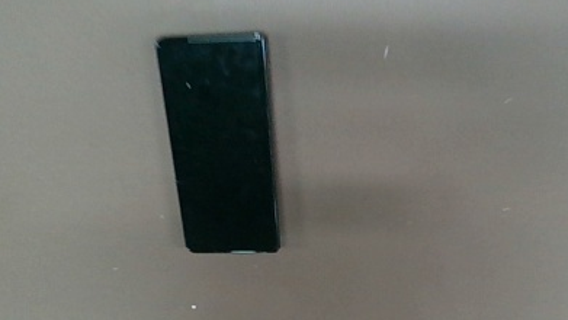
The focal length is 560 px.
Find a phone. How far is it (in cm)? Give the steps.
Pixel: (214, 73)
Edges: (211, 35), (225, 251)
Size in pixels = sqrt((225 - 211)^2 + (251 - 35)^2) = 216 px
True size ≈ 15.7 cm
Distance from the camera = focal length * true size / size in pixels = 560 * 15.7 / 216 = 40.7 cm
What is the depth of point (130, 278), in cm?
45.8
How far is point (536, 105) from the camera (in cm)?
38.6
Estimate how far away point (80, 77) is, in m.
0.39
